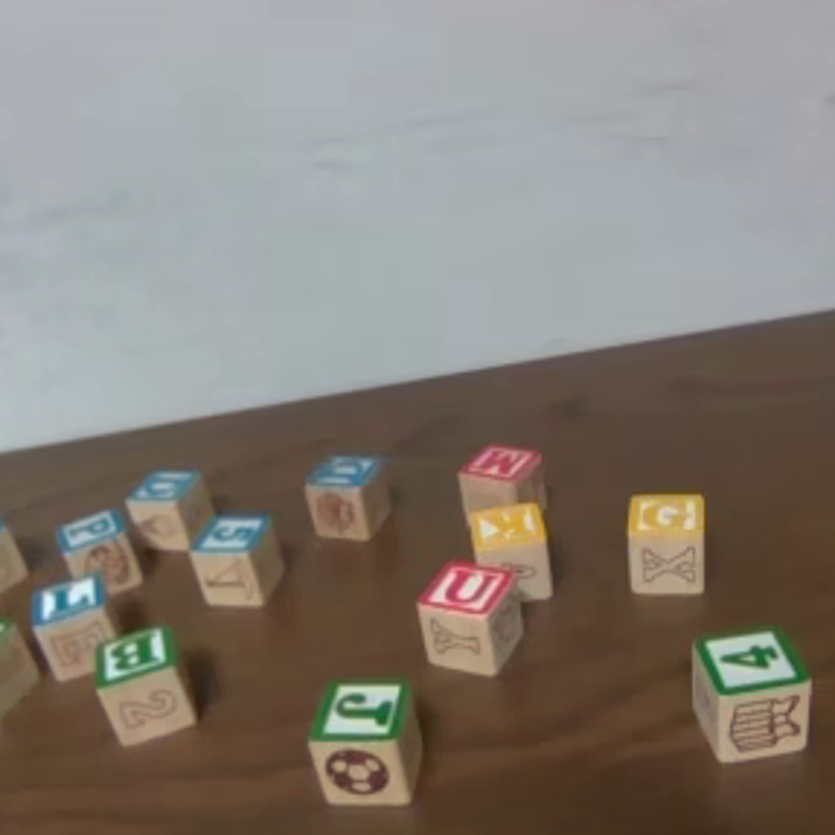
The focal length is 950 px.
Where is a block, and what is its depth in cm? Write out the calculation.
Location: (752, 682)
Edges: (752, 629), (752, 757)
Size in pixels = 757 − 629 = 128 px
Actual size ≈ 4.2 cm
Depth = focal length × actual size ÷ size in pixels = 950 × 4.2 ÷ 128 = 31.2 cm
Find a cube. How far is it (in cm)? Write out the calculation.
Location: (144, 693)
Edges: (128, 638), (156, 736)
Size in pixels = √((156 − 128)² + (736 − 638)²) = 102 px
Actual size ≈ 3.9 cm
Depth = focal length × actual size ÷ size in pixels = 950 × 3.9 ÷ 102 = 36.3 cm
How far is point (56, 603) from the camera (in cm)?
40.2
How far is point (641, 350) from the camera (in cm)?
61.3
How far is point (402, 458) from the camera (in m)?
0.534
